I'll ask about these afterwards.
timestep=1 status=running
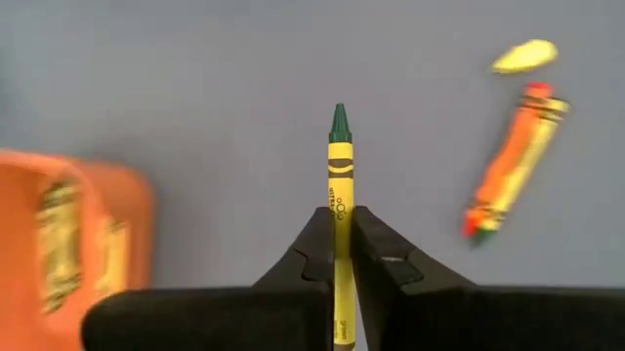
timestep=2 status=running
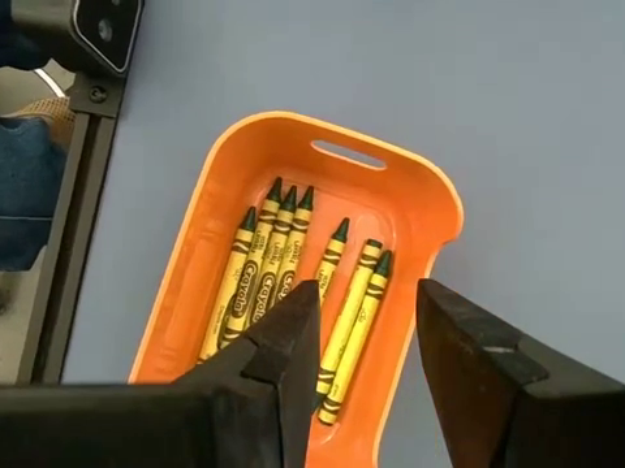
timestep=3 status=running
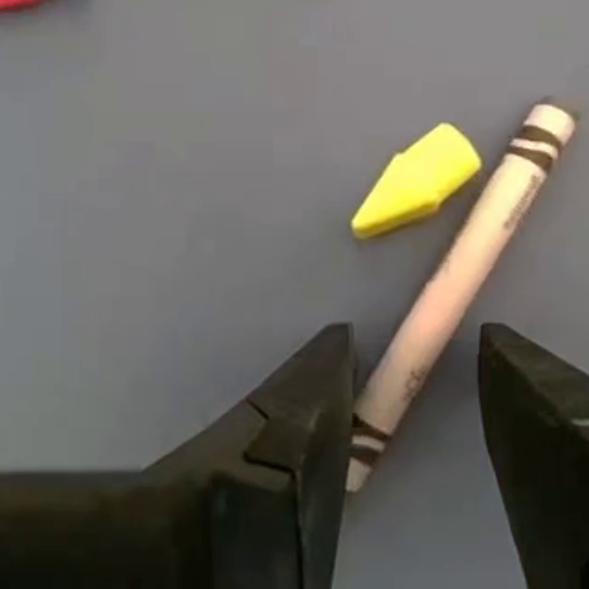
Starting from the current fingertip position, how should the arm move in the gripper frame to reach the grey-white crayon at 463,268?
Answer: The move is 0.3 in right, 0.6 in up and 0.2 in forward.
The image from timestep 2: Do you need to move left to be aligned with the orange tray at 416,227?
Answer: No
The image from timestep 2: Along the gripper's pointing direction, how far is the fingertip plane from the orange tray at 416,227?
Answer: It's 3.9 in.
